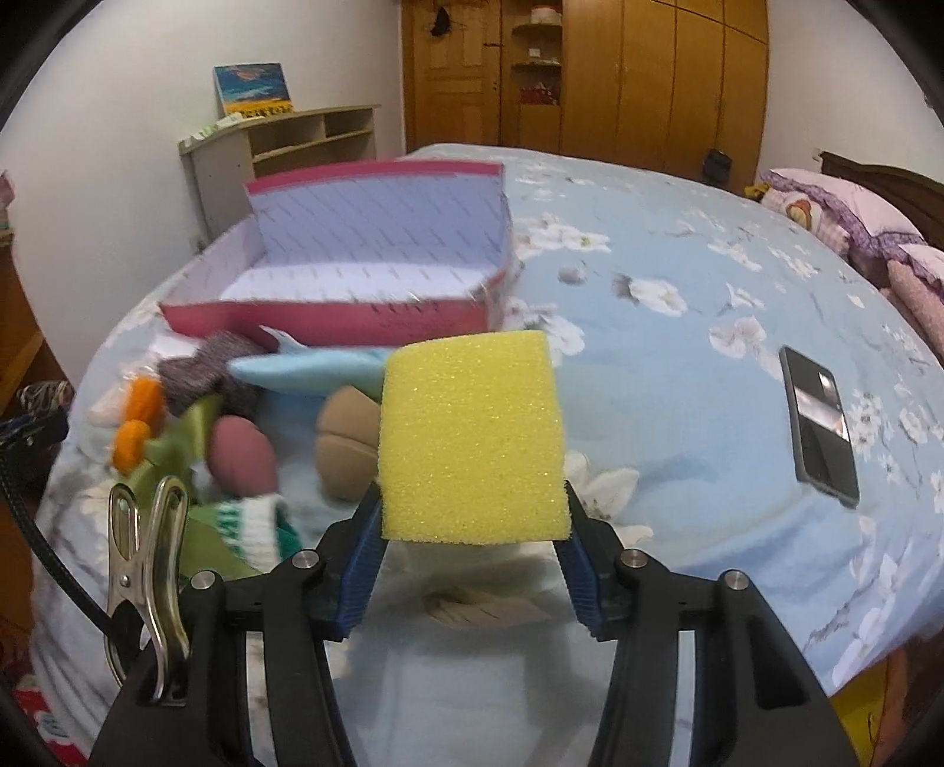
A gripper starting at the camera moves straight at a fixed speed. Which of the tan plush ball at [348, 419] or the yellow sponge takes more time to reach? the tan plush ball
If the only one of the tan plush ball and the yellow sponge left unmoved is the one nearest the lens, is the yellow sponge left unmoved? yes
